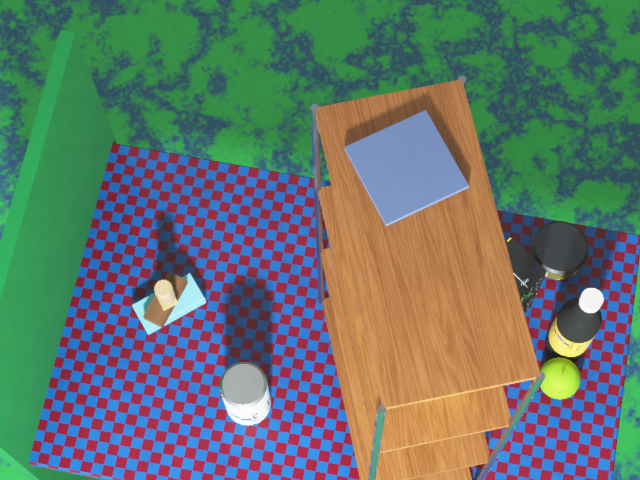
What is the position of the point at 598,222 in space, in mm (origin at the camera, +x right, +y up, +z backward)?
(624, 39, -3086)

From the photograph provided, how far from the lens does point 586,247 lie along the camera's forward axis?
2059 millimetres

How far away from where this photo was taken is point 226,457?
1996mm

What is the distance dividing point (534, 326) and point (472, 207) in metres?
0.71

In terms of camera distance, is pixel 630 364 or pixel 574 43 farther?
pixel 574 43

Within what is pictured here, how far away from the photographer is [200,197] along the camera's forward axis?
2.13 meters

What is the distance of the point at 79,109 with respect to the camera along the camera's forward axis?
76.10 inches

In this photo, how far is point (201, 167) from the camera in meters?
2.15

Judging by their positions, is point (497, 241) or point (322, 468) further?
point (322, 468)

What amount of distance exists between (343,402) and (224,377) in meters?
0.20

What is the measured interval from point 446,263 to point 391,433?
26.2cm

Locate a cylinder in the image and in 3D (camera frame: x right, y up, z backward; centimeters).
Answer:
[164,292], at (-22.3, -7.5, -197.9)

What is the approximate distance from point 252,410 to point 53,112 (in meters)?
0.49

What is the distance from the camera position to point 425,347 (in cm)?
133.9

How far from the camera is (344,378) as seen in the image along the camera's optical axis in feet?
6.64

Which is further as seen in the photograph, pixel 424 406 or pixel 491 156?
pixel 491 156

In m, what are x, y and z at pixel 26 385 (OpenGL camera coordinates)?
(-0.407, -0.202, -1.912)

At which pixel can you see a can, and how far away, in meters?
[245,393], 1.902 meters

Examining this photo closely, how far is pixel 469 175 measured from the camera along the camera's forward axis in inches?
55.07
